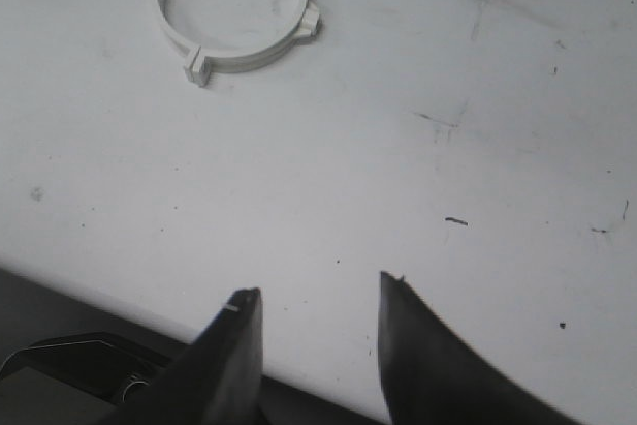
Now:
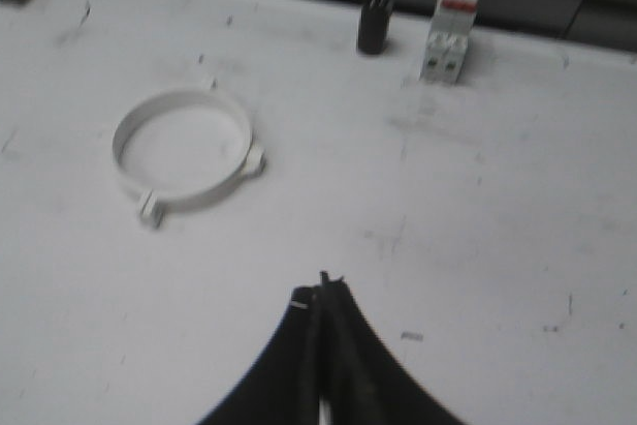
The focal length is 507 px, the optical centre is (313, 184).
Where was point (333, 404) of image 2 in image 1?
on the gripper
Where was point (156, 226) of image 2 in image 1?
[203, 85]
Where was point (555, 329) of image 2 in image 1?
[604, 231]
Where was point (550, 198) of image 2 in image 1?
[628, 96]
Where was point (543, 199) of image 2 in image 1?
[620, 97]
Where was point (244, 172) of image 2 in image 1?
[298, 35]
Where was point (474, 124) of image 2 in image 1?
[559, 2]
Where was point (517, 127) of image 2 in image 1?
[608, 11]
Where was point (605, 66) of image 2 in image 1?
out of view
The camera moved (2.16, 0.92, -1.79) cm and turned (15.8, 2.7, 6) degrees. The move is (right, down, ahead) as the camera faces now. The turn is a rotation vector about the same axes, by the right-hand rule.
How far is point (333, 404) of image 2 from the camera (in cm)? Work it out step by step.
Same point in image 1: it moves with the camera, so can't triangulate
Depth by eye ≈ 8.2 cm
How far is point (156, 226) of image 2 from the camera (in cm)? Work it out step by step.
Same point in image 1: (203, 85)
Lens distortion: small
With the camera's turn undone = (203, 85) rotated by (-15.8, -2.7, -6) degrees = (177, 239)
Shift in x = 177 − 156 = 21 px
Pixels from centre = 177 − 313 = -136 px
Depth = (focal length × move right − pixels from centre × move ahead) / shift = (507 × 2.16 − (-136) × (-1.79)) / 21 = (1095.12 − 243.44) / 21 = 851.68 / 21 = 40.6 cm
